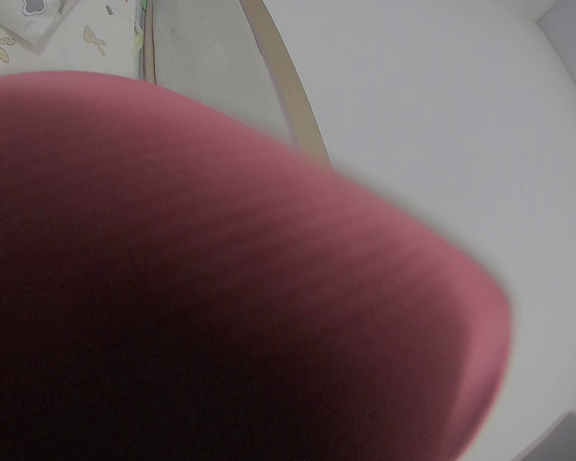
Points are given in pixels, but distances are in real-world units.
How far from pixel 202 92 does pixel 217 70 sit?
73 mm

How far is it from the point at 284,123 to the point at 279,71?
0.183 metres

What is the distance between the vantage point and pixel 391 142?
0.584m

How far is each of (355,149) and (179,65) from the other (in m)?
0.542

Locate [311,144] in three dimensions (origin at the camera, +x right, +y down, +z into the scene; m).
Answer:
(0.060, -0.209, 0.510)

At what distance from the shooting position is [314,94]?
0.598 meters

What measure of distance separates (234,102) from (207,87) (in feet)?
0.297

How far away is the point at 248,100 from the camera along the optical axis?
45.1 centimetres

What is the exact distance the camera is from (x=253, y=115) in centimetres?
44.7

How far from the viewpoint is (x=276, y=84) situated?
1.542 feet

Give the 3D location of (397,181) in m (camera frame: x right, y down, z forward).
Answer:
(0.317, -0.144, 0.591)

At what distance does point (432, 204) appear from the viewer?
0.590 metres

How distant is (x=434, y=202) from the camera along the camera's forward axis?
0.587 m

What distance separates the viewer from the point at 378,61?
0.610 m

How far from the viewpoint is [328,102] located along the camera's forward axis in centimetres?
59.9

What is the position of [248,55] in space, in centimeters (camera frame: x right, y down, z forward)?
(-9.0, -44.5, 45.9)

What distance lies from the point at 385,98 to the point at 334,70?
18.5 centimetres
